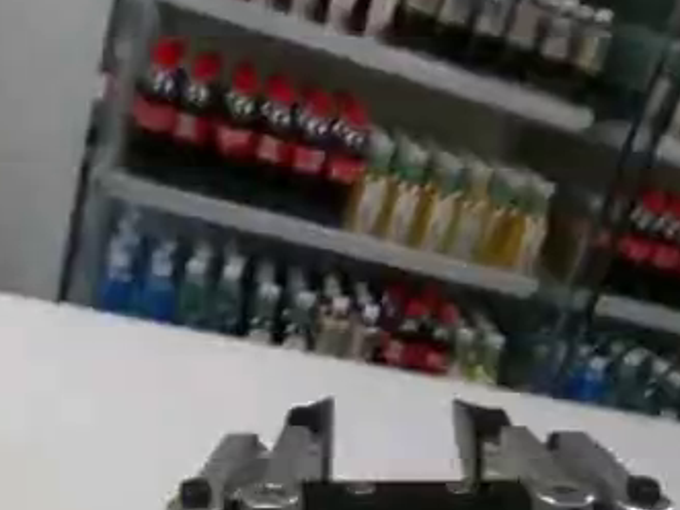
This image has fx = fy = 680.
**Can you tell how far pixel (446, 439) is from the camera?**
about 0.52m

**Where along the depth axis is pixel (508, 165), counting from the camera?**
about 1.49m

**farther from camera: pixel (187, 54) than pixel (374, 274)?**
no

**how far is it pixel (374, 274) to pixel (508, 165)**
about 0.39m

